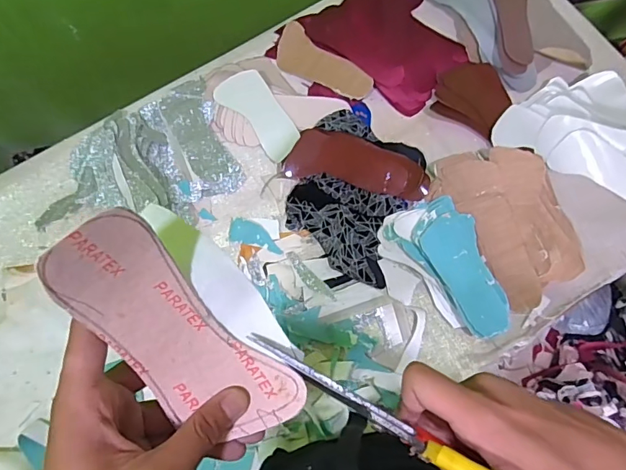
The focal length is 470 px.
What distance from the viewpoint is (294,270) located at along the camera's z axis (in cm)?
64.6

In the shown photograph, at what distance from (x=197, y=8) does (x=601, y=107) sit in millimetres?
891

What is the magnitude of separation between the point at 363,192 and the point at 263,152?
158mm

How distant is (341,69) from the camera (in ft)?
2.310

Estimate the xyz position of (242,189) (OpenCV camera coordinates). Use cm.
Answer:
(-10.3, -6.6, 68.2)

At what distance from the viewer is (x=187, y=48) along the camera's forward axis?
3.890 ft

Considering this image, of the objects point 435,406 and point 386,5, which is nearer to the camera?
point 435,406

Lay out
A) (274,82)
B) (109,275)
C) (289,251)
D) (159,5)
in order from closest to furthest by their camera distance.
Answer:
(109,275), (289,251), (274,82), (159,5)

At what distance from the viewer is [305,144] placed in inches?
26.36

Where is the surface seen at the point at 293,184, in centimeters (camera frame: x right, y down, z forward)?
(-2.8, -7.2, 67.6)

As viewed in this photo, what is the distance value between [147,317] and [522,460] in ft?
0.672

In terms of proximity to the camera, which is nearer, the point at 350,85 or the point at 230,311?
the point at 230,311

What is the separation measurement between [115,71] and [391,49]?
2.710 feet

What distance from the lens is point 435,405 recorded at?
0.263 meters

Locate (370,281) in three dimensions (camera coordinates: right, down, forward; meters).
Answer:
(0.078, 0.063, 0.634)

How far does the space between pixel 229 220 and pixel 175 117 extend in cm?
17.9

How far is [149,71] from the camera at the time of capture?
1237mm

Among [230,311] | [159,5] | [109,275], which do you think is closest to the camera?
[109,275]

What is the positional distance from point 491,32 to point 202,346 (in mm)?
674

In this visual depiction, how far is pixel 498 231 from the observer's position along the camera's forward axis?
65.7 cm

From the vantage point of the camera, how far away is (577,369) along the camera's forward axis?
4.385 feet

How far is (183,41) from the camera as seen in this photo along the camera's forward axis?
3.840 ft

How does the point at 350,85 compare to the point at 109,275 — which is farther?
the point at 350,85
